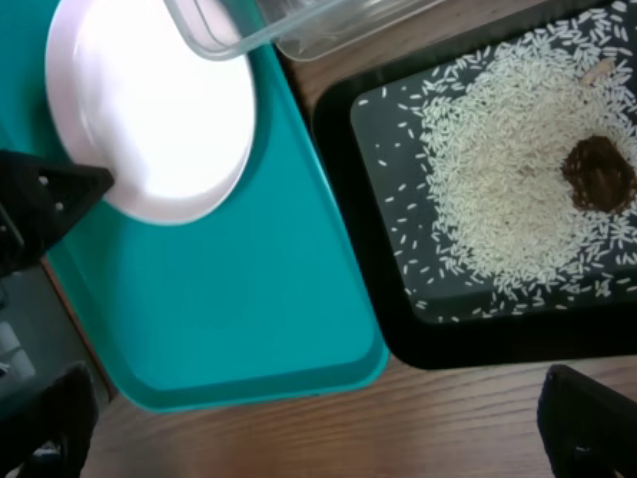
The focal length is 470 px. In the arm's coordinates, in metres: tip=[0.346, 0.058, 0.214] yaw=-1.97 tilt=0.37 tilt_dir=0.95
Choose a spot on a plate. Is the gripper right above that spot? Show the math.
Plate: pixel (152, 105)
Going straight down, the gripper lands at: (443, 163)
Error right in the image ≈ -0.217 m
Error up in the image ≈ 0.025 m
Image right, in the arm's axes = (cos(yaw), sin(yaw)) = (cos(-1.97), sin(-1.97)) = (-0.389, -0.921)
Image up, in the arm's axes = (-sin(yaw), cos(yaw)) = (0.921, -0.389)
Move = error right × image right + error up × image up = -0.217 × (-0.389, -0.921) + 0.025 × (0.921, -0.389) = (0.107, 0.190) m
New position = tip + move = (0.346, 0.058) + (0.107, 0.190) = (0.453, 0.248) m
Distance to move = √(0.107² + 0.190²) = 0.218 m
Lined up (within 0.02 m)? 0.218 ≥ 0.02, so no
